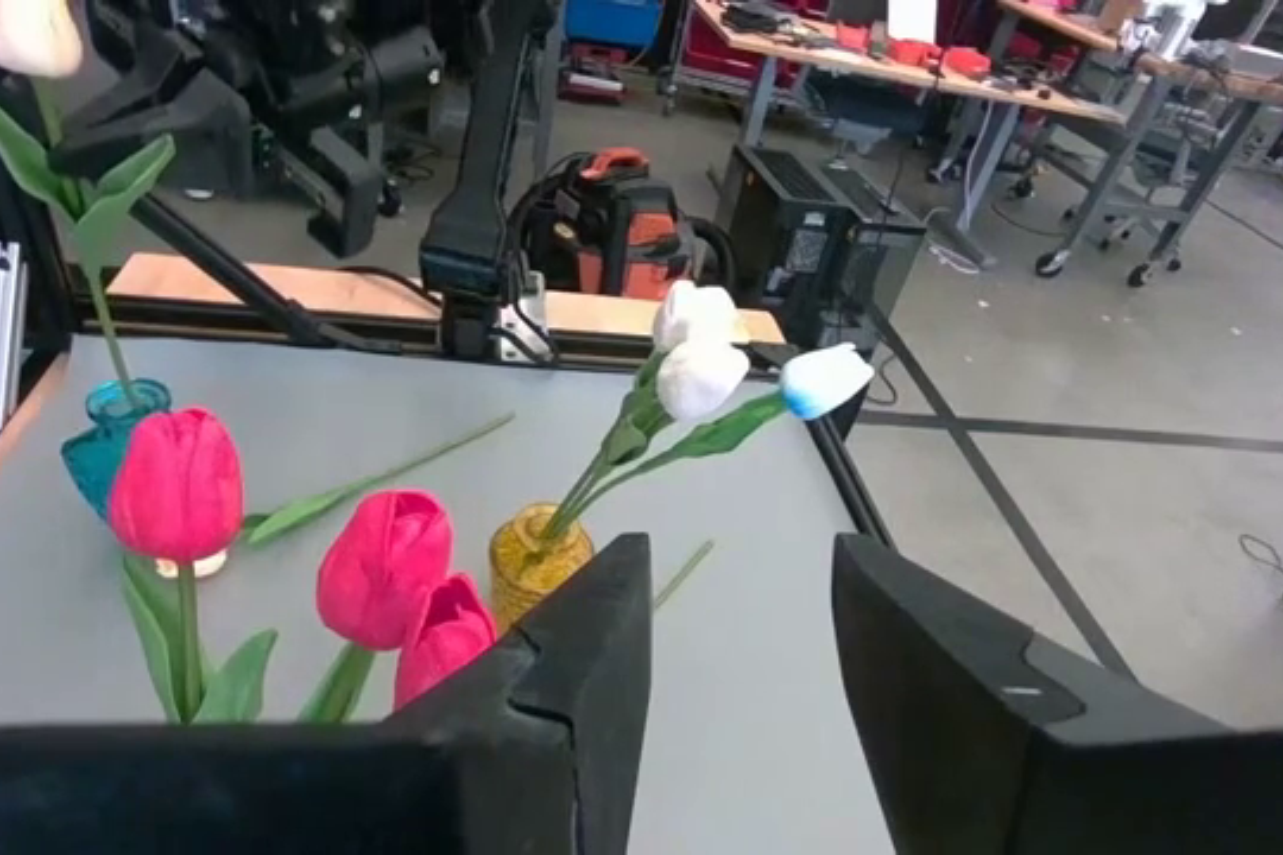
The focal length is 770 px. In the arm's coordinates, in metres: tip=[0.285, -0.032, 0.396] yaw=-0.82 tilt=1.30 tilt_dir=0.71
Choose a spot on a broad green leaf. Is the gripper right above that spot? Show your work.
Broad green leaf: pixel (153, 642)
Spot straight below the gripper: below the image
Error right in the image ≈ -0.152 m
Error up in the image ≈ 0.076 m
Image right, in the arm's axes = (cos(yaw), sin(yaw)) = (cos(-0.82), sin(-0.82)) = (0.682, -0.731)
Image up, in the arm's axes = (-sin(yaw), cos(yaw)) = (0.731, 0.682)
Move = error right × image right + error up × image up = -0.152 × (0.682, -0.731) + 0.076 × (0.731, 0.682) = (-0.048, 0.163) m
New position = tip + move = (0.285, -0.032) + (-0.048, 0.163) = (0.237, 0.131) m
Distance to move = √((-0.048)² + 0.163²) = 0.170 m
Lined up (within 0.02 m)? 0.170 ≥ 0.02, so no
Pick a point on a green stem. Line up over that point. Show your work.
Green stem: pixel (188, 704)
Spot straight below the gripper: below the image
Error right in the image ≈ -0.138 m
Error up in the image ≈ 0.066 m
Image right, in the arm's axes = (cos(yaw), sin(yaw)) = (cos(-0.82), sin(-0.82)) = (0.682, -0.731)
Image up, in the arm's axes = (-sin(yaw), cos(yaw)) = (0.731, 0.682)
Move = error right × image right + error up × image up = -0.138 × (0.682, -0.731) + 0.066 × (0.731, 0.682) = (-0.046, 0.146) m
New position = tip + move = (0.285, -0.032) + (-0.046, 0.146) = (0.239, 0.114) m
Distance to move = √((-0.046)² + 0.146²) = 0.153 m
Lined up to begin with (within 0.02 m)? 0.153 ≥ 0.02, so no
